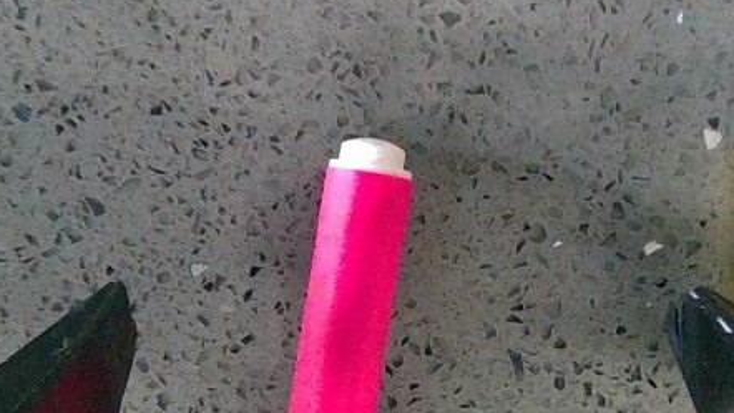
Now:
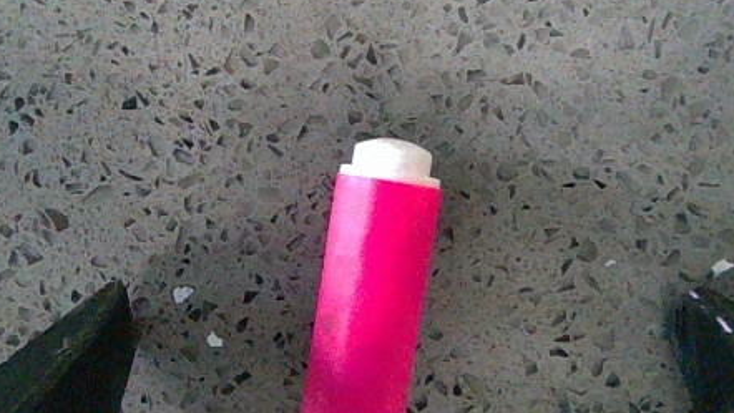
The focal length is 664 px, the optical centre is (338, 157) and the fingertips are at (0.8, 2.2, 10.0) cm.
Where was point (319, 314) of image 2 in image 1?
[310, 285]
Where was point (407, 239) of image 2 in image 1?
[384, 222]
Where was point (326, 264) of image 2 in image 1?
[316, 243]
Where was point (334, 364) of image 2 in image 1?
[321, 330]
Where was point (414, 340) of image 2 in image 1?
[390, 310]
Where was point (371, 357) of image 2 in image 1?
[352, 325]
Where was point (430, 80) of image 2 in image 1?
[406, 90]
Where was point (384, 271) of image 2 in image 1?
[364, 248]
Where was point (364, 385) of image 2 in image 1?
[346, 351]
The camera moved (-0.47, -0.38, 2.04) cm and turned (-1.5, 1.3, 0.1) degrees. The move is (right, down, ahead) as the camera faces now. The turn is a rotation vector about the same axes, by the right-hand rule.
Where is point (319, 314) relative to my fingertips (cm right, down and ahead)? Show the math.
Same point in image 1: (310, 285)
Lens distortion: small
Corrected for the turn = (310, 285) rotated by (1.5, -1.3, -0.1) degrees = (295, 267)
Shift in y = 267 - 314 = -47 px
Pixels from centre = 267 - 157 = 110 px
Depth = (focal length * move down - pixels from centre * move ahead) / shift = (664 * (-0.38) - 110 * 2.04) / (-47) = (-252.32 - 224.4) / (-47) = -476.72 / (-47) = 10.1 cm
Right of the camera = (x - centre x) * depth / focal length = (319 - 338) * 10.1 / 664 = -0.3 cm
Down from the camera = (y - centre y) * depth / focal length = (314 - 157) * 10.1 / 664 = 2.4 cm
Offset = (right, down, depth) - fingertips = (-0.3, 2.4, 10.1) - (0.8, 2.2, 10.0) = (-1.1, 0.2, 0.1) cm
If I closed now, would that point be between the fingertips? yes
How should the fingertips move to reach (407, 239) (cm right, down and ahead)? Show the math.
Same point in image 1: (384, 222)
Lens distortion: small
Corrected for the turn = (384, 222) rotated by (1.5, -1.3, -0.1) degrees = (369, 204)
Shift in x = 369 - 407 = -38 px
Pixels from centre = 369 - 338 = 31 px
Depth = (focal length * move right - pixels from centre * move ahead) / shift = (664 * (-0.47) - 31 * 2.04) / (-38) = (-312.08 - 63.24) / (-38) = -375.32 / (-38) = 9.9 cm
Right of the camera = (x - centre x) * depth / focal length = (407 - 338) * 9.9 / 664 = 1.0 cm
Down from the camera = (y - centre y) * depth / focal length = (239 - 157) * 9.9 / 664 = 1.2 cm
Offset = (right, down, depth) - fingertips = (1.0, 1.2, 9.9) - (0.8, 2.2, 10.0) = (0.2, -1.0, -0.1) cm
If I closed now, would that point be between the fingertips? yes
